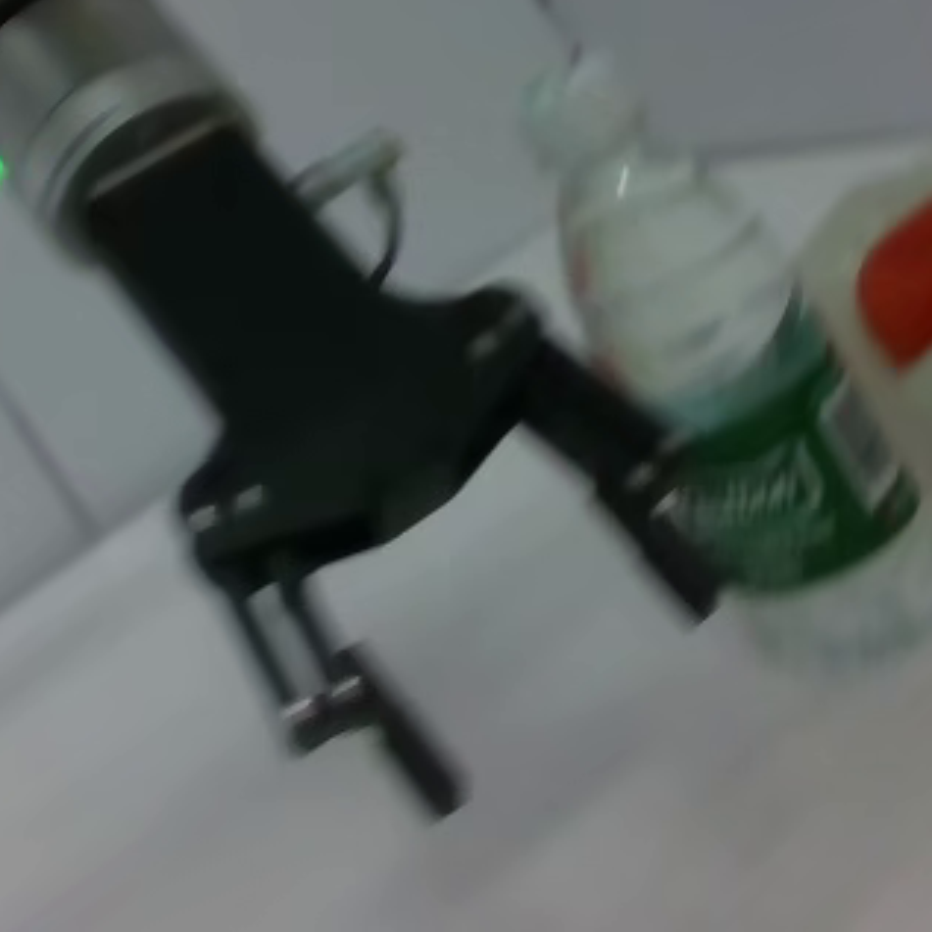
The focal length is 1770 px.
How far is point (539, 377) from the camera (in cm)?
41.4
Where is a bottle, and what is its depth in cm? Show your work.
Location: (798, 504)
Endpoints: (553, 77), (884, 657)
Size in the image = sqrt((884 - 553)**2 + (657 - 77)**2) = 668 px
Actual size ~ 17.9 cm
Depth = focal length * actual size / size in the image = 1770 * 17.9 / 668 = 47.4 cm
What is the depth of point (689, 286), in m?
0.460
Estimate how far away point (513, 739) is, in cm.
55.0
